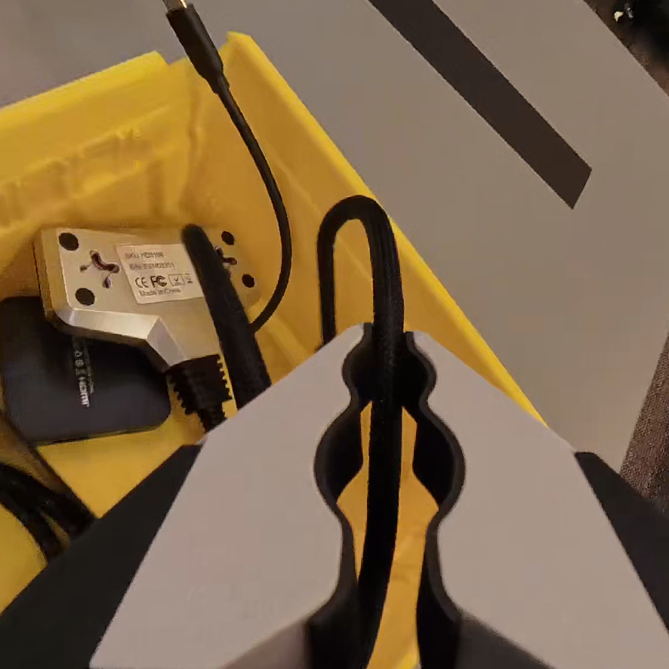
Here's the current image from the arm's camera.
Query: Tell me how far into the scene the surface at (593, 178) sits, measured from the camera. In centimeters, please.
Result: About 46.1 cm.
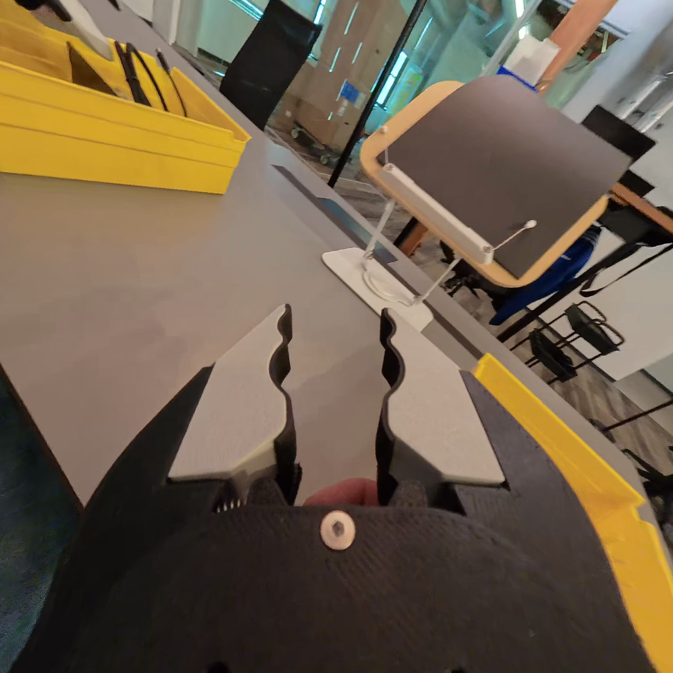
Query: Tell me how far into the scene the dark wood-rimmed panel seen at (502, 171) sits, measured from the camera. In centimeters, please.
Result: About 43.5 cm.
